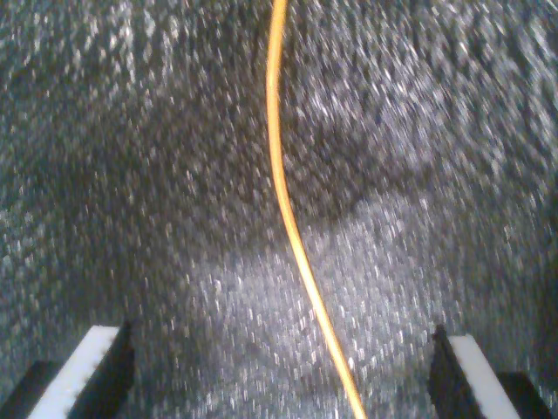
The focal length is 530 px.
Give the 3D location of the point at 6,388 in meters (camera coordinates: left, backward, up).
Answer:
(0.155, -0.296, -0.100)

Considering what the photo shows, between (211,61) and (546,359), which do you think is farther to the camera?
(546,359)

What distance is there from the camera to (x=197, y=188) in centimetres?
27.7

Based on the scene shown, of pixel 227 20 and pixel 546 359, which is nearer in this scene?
pixel 227 20

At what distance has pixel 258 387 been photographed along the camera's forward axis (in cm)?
29.6

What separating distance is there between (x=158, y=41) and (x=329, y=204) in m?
0.119

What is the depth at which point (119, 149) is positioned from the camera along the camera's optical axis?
0.273 metres

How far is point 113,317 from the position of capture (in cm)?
28.8

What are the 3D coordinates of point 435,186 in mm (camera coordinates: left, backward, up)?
(-78, -279, 11)

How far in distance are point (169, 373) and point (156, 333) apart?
0.079 ft

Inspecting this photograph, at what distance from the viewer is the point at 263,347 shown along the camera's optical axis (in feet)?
0.959

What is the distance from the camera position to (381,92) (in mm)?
271

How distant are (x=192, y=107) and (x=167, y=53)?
2.9 centimetres

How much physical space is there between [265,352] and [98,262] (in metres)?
0.102

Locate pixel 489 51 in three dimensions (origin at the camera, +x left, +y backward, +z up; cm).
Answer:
(-10.2, -26.8, 7.8)

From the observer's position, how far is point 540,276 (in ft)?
0.948

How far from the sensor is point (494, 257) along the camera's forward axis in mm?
286

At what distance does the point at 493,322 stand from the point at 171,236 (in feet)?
0.593

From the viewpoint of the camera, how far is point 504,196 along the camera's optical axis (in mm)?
280

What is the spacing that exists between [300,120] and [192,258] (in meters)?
0.093

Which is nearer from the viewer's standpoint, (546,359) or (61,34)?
(61,34)
